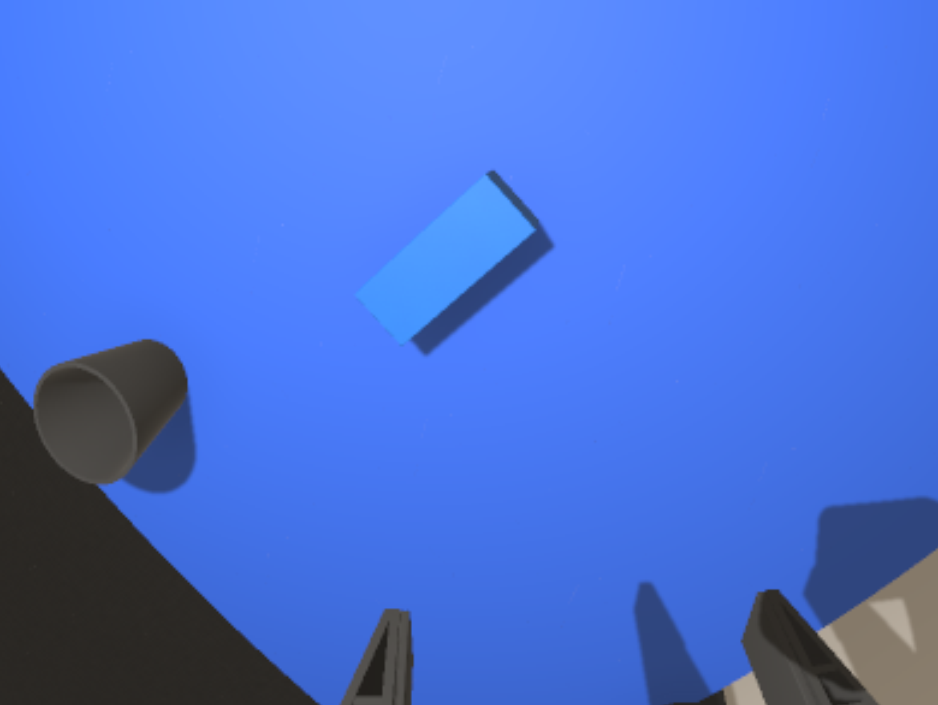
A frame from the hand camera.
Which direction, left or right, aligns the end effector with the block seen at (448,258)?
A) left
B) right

A

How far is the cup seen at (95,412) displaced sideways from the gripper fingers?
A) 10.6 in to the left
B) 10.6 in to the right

A

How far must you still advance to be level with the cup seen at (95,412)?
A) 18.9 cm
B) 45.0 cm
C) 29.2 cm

C

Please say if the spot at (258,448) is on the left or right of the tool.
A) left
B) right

A

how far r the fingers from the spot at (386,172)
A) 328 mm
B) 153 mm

A

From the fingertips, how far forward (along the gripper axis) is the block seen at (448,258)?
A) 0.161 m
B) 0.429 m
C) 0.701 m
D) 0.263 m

D

